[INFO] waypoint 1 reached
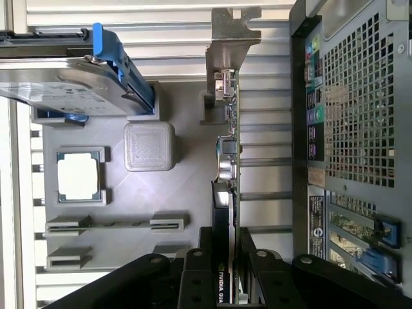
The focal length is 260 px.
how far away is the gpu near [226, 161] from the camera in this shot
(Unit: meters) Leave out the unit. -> 0.160
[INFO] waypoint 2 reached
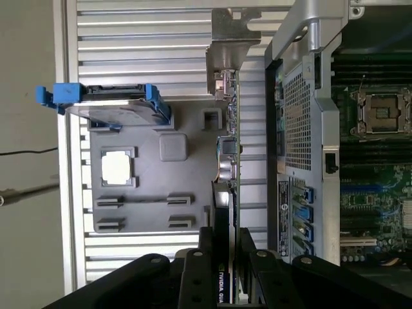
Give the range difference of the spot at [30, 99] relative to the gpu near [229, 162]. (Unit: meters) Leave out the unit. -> 1.078
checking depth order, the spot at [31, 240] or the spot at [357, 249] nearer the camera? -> spot at [357, 249]
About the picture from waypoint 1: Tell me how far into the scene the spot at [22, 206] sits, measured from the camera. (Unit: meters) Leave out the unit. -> 0.291
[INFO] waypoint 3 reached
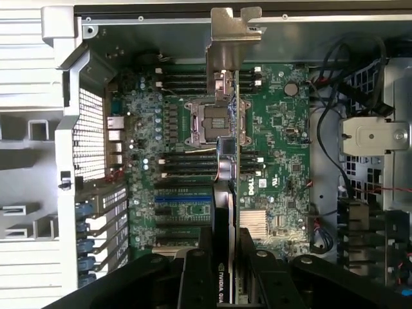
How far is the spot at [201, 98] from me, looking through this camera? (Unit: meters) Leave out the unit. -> 0.390
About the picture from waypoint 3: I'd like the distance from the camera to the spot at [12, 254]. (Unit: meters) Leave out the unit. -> 0.422
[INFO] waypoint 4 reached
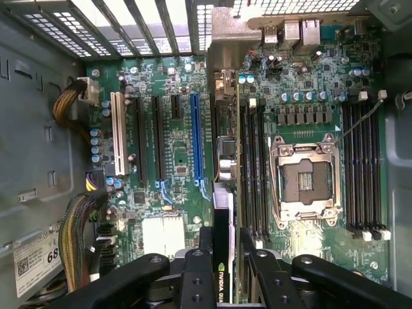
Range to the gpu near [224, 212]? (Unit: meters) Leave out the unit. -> 0.141
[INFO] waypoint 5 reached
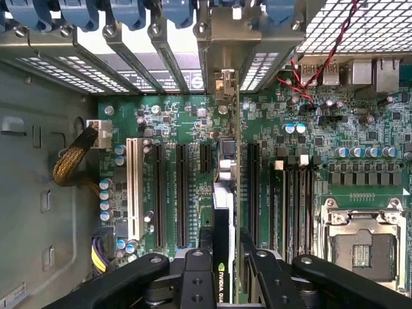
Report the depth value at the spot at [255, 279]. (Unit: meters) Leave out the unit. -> 0.099
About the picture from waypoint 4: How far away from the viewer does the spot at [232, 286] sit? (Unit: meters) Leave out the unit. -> 0.148
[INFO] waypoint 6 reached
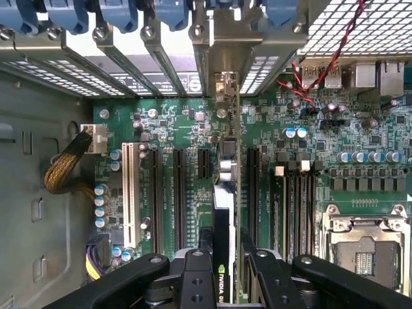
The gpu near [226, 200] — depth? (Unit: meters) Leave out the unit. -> 0.139
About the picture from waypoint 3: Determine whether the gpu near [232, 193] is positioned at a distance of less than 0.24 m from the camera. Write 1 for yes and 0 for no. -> 1
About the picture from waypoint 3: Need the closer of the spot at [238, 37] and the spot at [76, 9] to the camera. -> spot at [238, 37]
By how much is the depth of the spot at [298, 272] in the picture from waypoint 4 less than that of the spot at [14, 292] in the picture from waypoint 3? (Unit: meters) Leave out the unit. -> 0.323
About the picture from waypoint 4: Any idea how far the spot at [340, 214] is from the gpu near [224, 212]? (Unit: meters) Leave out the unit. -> 0.196
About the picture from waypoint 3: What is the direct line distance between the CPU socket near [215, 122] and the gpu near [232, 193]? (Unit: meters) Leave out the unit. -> 0.250
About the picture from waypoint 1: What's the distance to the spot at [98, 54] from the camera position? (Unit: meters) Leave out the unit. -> 0.125
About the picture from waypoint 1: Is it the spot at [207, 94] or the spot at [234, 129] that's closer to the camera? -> spot at [234, 129]
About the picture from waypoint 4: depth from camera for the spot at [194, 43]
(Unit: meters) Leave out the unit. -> 0.240
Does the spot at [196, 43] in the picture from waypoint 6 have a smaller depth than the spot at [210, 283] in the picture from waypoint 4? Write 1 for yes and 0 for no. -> 0
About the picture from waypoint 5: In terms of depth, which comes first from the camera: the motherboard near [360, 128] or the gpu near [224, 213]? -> gpu
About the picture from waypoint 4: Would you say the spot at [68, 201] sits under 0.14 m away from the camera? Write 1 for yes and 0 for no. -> 0
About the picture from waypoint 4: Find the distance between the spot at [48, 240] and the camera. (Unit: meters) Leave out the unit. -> 0.208
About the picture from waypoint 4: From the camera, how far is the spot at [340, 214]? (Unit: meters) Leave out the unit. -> 0.278
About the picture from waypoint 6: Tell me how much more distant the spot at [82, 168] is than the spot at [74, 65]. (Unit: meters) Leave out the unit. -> 0.073
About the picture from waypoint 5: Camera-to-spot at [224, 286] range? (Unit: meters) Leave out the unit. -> 0.146
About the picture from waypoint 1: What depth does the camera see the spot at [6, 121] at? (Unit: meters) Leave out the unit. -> 0.289
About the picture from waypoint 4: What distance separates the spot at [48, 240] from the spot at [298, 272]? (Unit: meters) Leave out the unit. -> 0.200
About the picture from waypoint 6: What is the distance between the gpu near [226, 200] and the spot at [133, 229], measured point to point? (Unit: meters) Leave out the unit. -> 0.101
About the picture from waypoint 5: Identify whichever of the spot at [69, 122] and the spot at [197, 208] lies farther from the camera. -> spot at [197, 208]
